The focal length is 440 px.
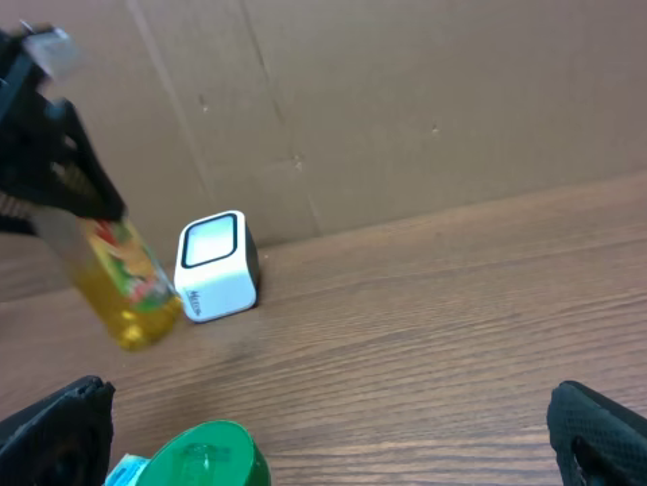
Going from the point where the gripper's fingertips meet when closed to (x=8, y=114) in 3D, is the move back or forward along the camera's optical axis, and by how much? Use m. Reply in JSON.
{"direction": "forward", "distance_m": 0.125}

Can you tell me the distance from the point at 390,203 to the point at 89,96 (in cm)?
45.0

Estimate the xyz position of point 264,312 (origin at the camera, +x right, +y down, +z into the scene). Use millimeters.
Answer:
(-67, 80, 510)

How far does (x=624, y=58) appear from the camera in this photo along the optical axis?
0.497 metres

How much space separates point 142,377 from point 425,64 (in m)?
0.486

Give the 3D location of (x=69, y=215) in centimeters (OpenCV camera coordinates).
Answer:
(-15.9, -1.7, 27.9)

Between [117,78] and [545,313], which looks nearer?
[545,313]

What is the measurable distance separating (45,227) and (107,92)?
41.2cm

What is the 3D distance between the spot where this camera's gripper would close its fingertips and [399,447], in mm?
232

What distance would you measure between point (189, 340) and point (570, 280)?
40.6 centimetres

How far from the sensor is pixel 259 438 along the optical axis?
1.124ft

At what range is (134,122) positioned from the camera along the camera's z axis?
632 mm

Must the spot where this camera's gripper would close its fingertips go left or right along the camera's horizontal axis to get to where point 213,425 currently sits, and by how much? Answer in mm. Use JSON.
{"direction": "left", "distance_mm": 64}

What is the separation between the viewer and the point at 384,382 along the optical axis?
354 mm

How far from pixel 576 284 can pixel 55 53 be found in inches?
17.67

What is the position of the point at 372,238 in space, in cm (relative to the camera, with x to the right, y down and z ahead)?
(6.8, -0.6, 60.0)

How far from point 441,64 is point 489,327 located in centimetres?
33.4

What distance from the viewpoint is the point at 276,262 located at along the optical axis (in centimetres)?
62.4

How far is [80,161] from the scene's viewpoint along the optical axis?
27.6 centimetres

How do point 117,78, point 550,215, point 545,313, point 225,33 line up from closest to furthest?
point 545,313 → point 550,215 → point 225,33 → point 117,78

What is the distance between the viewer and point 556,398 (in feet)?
0.298

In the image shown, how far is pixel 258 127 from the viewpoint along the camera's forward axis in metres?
0.606

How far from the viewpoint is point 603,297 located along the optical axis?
14.25 inches

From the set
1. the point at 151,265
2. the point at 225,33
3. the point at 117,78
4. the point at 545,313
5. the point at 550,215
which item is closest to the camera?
the point at 151,265

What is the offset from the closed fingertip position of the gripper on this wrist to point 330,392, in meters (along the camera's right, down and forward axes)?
(0.003, 0.089, 0.268)

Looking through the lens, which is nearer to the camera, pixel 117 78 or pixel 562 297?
pixel 562 297

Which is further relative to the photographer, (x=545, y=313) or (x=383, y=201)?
(x=383, y=201)
